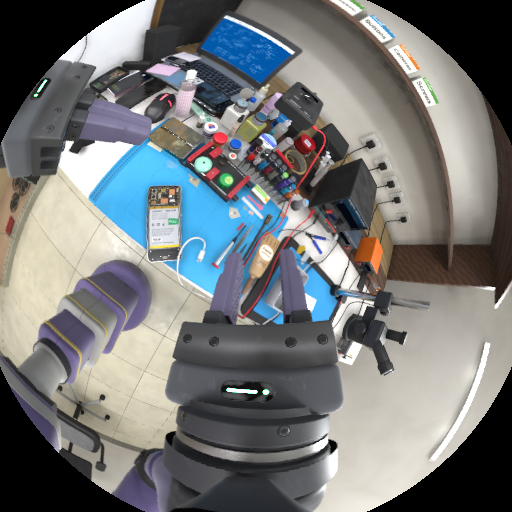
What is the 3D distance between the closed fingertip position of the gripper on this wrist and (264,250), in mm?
282

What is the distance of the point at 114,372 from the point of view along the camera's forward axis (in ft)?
2.443

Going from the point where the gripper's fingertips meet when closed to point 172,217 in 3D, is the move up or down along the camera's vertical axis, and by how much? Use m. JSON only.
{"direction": "up", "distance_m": 0.083}

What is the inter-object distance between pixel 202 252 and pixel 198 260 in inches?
0.76

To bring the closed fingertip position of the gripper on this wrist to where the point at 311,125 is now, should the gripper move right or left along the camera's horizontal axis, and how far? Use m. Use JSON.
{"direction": "right", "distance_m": 0.109}

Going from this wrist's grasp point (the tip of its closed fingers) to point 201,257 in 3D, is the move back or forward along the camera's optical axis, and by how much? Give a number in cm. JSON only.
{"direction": "forward", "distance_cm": 21.9}

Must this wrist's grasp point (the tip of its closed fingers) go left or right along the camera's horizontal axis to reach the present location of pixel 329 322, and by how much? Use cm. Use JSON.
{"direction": "right", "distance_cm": 2.7}

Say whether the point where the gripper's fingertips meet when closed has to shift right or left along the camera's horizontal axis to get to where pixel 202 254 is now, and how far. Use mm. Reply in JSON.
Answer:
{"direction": "left", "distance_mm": 120}

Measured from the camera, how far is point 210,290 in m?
0.366

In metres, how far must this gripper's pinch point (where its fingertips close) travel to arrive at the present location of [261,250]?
0.279

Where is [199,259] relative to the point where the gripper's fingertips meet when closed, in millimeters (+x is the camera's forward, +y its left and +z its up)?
(219, 126, -5)

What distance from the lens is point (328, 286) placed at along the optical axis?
0.541m

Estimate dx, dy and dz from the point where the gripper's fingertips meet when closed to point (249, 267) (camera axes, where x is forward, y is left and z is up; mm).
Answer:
(280, 20, -26)

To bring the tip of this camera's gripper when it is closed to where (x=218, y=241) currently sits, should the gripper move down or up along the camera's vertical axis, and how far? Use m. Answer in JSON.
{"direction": "up", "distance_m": 0.035}

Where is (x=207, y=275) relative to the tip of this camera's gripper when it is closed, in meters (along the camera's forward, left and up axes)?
(0.232, 0.112, -0.041)

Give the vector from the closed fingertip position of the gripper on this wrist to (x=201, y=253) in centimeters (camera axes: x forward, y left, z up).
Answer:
(21.9, 12.2, 0.8)

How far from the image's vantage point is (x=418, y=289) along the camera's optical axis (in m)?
0.981

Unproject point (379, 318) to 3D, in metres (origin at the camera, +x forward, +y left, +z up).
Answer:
(1.172, -1.129, -0.571)
